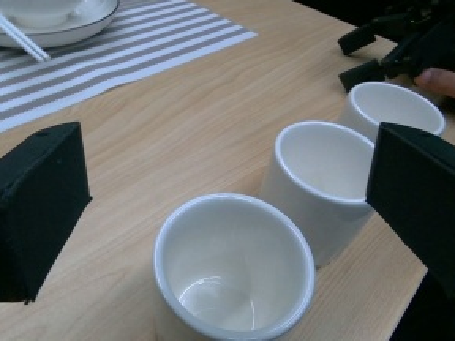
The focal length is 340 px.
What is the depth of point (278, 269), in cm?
16.0
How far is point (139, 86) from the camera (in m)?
0.335
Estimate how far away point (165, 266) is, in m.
0.129
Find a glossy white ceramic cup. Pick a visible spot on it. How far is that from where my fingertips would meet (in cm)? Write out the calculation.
Where the fingertips would meet: pixel (222, 136), depth ≈ 10.8 cm
Glossy white ceramic cup: pixel (379, 100), depth ≈ 25.1 cm
Forward = object depth - fingertip depth = 25.1 - 10.8 = 14.3 cm
Right of the fingertips ≈ 12.2 cm
Down from the fingertips ≈ -3.3 cm
Straight-line distance = √(forward² + right² + down²) = √(14.3² + 12.2² + (-3.3)²) = 19.1 cm
